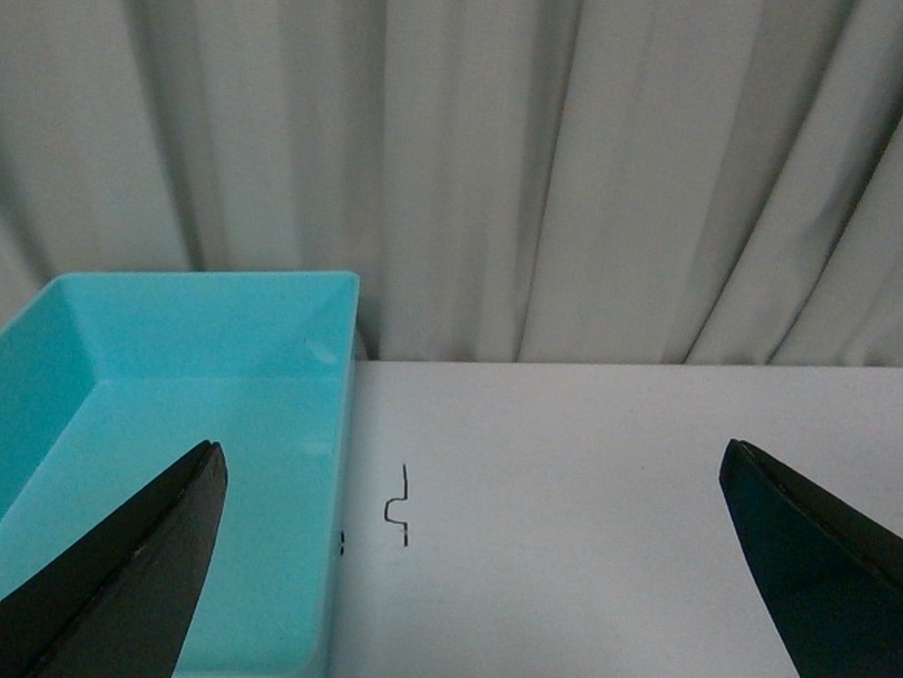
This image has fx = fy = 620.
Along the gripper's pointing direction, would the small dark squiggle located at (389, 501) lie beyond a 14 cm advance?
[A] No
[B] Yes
[B]
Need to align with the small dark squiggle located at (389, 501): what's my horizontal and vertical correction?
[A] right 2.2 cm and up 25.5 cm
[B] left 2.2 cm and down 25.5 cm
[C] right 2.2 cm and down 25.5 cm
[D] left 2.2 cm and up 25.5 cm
[B]
